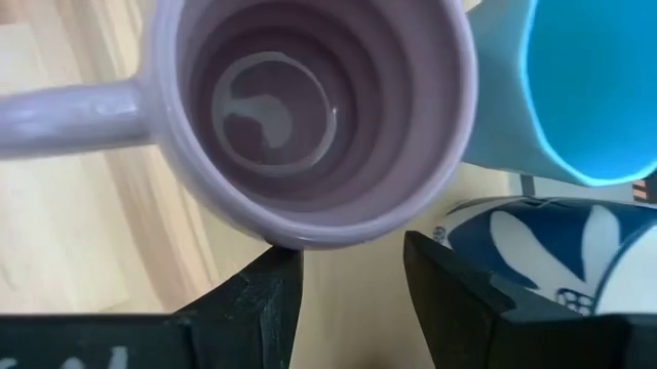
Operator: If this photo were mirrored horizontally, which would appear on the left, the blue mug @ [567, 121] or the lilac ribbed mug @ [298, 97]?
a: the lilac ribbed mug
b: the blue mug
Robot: b
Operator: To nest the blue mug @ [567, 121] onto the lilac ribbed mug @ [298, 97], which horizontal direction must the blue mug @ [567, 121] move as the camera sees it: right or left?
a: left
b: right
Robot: a
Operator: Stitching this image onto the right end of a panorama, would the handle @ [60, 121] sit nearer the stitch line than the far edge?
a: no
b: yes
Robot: b
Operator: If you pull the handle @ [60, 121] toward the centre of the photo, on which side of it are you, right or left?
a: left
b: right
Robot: b
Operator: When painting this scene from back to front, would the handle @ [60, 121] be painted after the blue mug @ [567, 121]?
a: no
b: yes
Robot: b
